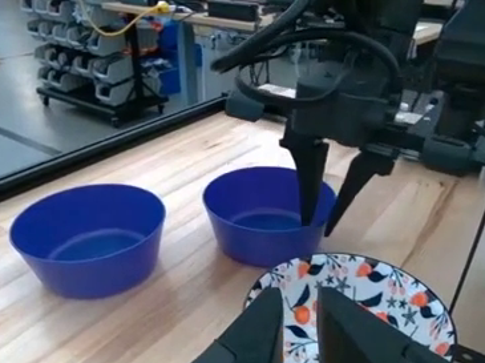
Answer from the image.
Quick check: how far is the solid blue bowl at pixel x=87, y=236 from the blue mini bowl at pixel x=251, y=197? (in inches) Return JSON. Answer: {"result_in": 6.3}
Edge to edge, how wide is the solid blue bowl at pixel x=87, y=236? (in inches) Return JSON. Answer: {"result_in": 4.4}
